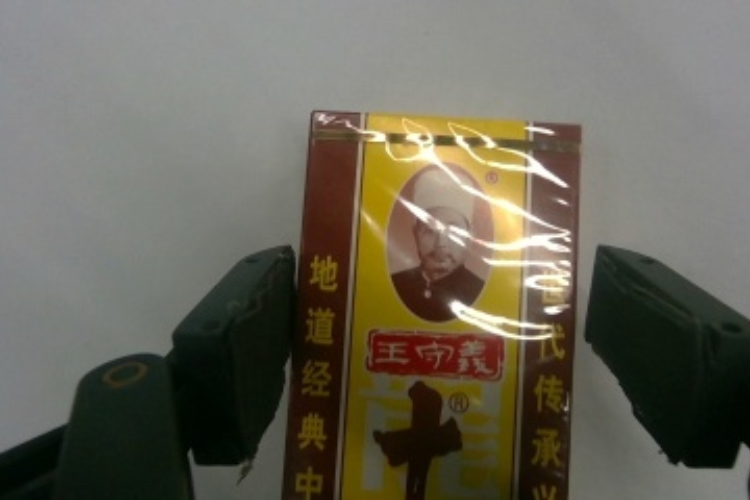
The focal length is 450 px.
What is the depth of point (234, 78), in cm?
12.6
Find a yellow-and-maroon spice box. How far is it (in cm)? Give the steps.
Location: (432, 355)
Edges: (299, 304), (574, 315)
Apparent size = sqrt((574 - 299)^2 + (315 - 304)^2) = 275 px
Real size ≈ 5.2 cm
Depth = focal length * real size / apparent size = 450 * 5.2 / 275 = 8.5 cm
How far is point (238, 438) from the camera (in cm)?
6.6
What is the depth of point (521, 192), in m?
0.087
